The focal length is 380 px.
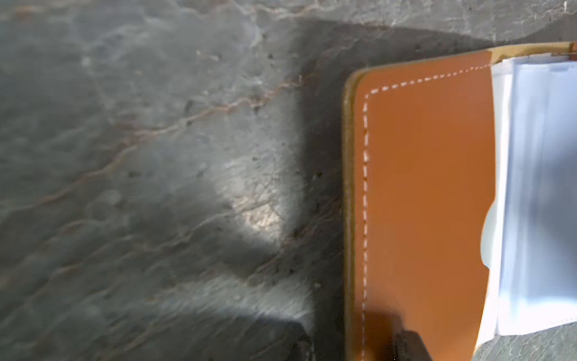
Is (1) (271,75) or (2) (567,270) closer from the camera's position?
(1) (271,75)

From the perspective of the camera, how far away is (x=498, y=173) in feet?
0.347

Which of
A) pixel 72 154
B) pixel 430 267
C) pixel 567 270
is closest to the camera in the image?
pixel 72 154

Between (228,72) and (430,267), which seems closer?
(228,72)

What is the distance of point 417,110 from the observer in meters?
0.081

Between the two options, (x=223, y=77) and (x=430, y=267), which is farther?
(x=430, y=267)

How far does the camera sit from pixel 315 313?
0.099 m

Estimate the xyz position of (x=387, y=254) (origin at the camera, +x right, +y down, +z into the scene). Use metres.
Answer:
(0.023, 0.016, 0.087)

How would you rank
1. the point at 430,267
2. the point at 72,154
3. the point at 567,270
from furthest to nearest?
1. the point at 567,270
2. the point at 430,267
3. the point at 72,154

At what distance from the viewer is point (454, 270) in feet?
0.342

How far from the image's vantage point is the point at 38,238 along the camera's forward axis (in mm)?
68

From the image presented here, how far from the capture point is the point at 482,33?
0.337 feet

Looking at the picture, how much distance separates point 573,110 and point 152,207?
11.8 cm

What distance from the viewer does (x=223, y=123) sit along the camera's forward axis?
0.076 meters

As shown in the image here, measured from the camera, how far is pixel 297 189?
87mm

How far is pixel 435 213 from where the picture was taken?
94 mm

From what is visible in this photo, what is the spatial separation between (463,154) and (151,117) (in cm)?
7.4

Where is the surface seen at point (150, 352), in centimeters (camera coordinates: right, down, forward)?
(-2.5, 3.0, 8.1)

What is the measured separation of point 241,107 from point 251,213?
0.069ft

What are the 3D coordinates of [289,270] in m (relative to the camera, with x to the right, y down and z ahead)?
(0.001, 0.019, 0.092)

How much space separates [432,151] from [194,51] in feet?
0.184

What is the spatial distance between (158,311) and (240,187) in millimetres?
26

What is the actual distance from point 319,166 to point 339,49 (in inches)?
0.99
